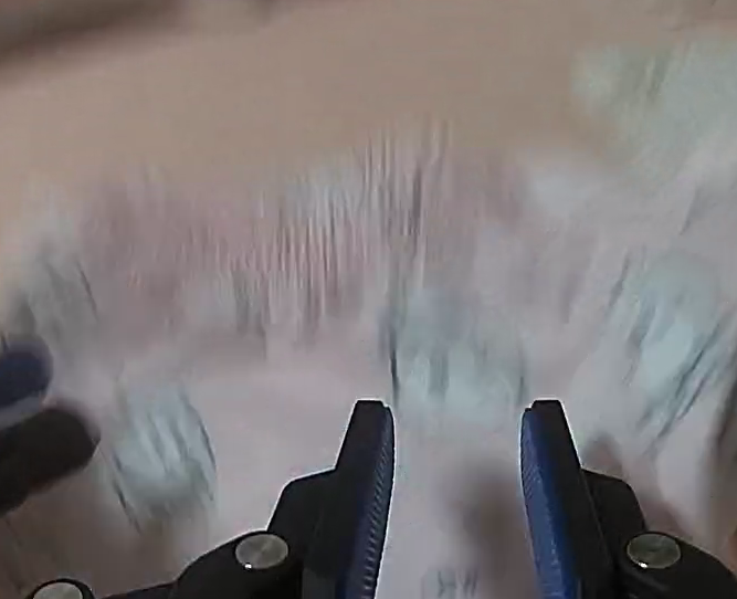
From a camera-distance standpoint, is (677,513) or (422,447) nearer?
(677,513)

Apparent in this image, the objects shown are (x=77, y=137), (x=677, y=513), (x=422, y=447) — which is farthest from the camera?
(x=77, y=137)

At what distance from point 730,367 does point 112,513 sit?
15.8 cm

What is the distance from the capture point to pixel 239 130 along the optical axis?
1.027 feet

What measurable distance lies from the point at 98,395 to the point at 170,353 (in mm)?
27

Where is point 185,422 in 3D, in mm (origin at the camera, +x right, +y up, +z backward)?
(-51, -34, -183)

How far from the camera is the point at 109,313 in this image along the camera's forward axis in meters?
0.207

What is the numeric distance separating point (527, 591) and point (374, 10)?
11.80 inches

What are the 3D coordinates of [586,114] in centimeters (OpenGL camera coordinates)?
(8.0, 6.9, -23.9)

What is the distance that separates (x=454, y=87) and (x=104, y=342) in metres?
0.174

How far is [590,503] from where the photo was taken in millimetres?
91

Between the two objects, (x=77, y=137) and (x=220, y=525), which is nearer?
(x=220, y=525)

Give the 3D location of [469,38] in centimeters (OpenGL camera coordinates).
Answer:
(4.4, 12.0, -29.6)

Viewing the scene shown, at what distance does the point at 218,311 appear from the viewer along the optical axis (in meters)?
0.199

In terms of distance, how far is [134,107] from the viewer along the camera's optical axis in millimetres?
366

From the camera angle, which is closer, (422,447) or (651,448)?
(651,448)

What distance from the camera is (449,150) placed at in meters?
0.256

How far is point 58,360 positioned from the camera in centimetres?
20.3

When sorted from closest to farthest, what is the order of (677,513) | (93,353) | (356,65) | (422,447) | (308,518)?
1. (308,518)
2. (677,513)
3. (422,447)
4. (93,353)
5. (356,65)

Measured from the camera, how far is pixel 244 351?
0.623 ft

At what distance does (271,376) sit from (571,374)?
7.9 cm

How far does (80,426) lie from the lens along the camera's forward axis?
0.586ft

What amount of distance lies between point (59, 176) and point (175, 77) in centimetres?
8.7
